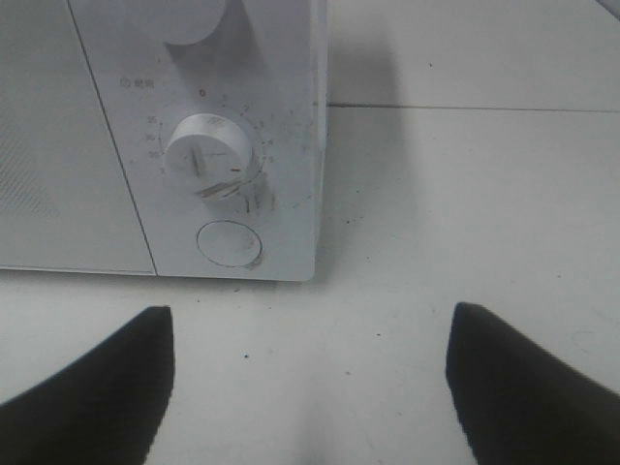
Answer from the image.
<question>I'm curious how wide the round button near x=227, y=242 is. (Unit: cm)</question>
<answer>3.5 centimetres.</answer>
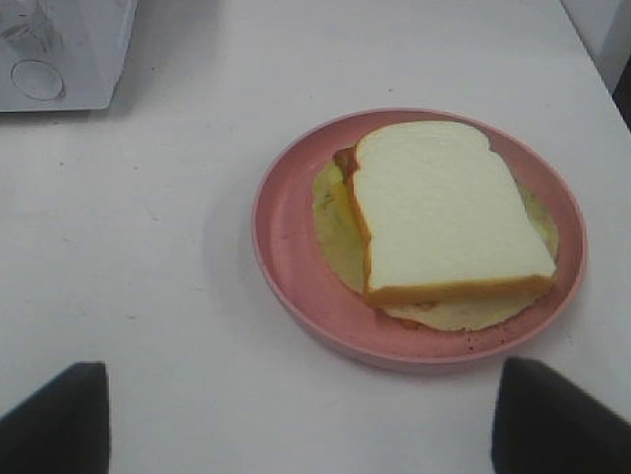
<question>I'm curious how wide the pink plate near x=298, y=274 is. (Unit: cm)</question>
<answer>20.8 centimetres.</answer>
